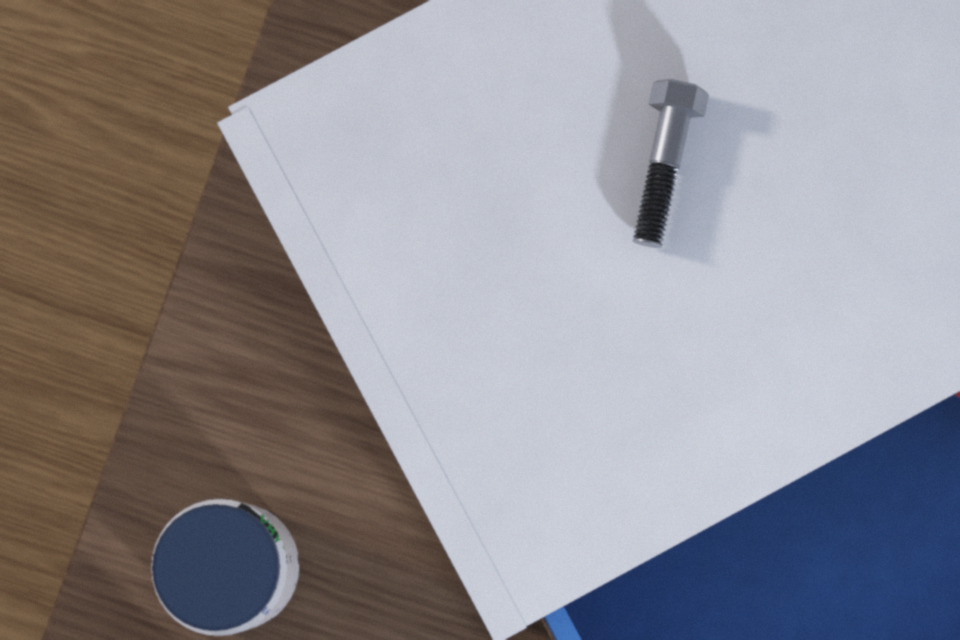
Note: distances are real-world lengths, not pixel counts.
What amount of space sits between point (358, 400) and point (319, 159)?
44.9cm

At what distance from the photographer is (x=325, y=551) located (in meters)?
1.327

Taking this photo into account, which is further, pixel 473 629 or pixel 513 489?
pixel 473 629

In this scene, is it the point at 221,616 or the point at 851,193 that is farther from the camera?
the point at 221,616

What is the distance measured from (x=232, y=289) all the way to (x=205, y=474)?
0.105 m

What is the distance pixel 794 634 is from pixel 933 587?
2.40 inches

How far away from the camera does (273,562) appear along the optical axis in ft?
3.989

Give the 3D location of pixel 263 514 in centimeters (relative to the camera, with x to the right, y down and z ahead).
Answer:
(-11.3, 10.2, 124.6)

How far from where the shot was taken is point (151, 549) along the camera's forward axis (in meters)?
1.327

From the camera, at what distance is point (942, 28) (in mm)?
904

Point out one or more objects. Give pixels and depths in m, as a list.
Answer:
- jar [224, 567]: 1.216 m

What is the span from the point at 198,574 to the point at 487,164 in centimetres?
39.6

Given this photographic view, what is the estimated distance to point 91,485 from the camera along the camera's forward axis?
2.132 meters

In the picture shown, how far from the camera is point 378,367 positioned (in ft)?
2.922

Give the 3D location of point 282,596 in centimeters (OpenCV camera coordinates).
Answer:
(-10.4, 14.5, 125.2)

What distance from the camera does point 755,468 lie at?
2.912 feet

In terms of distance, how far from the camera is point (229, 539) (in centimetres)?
121.7

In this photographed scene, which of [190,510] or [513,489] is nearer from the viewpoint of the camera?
[513,489]
